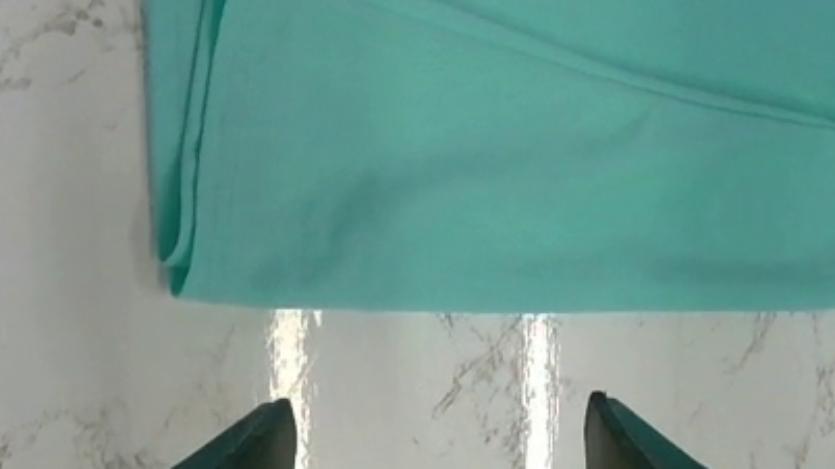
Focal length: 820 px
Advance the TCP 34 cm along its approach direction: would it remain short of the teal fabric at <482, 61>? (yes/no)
no
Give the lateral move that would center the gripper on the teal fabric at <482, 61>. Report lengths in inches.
My estimate is 0.7 in right.
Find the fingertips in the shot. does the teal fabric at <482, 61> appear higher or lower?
In the shot, the teal fabric at <482, 61> appears higher than the fingertips.
